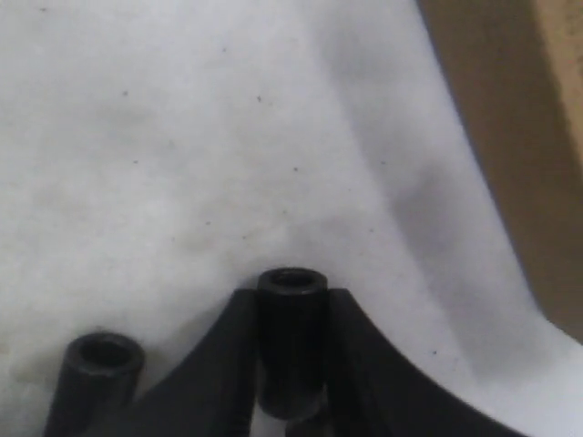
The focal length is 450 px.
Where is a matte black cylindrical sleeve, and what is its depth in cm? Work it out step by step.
Pixel: (292, 295)
Edge pixels: (292, 268), (292, 418)
Size in the image = 418 − 268 = 150 px
Actual size ≈ 3.6 cm
Distance = focal length × actual size / size in the image = 450 × 3.6 / 150 = 10.8 cm
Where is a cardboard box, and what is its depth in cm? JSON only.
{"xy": [511, 54], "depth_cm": 8.6}
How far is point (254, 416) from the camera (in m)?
0.129
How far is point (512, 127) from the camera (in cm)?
9.8
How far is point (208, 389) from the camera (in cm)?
7.2
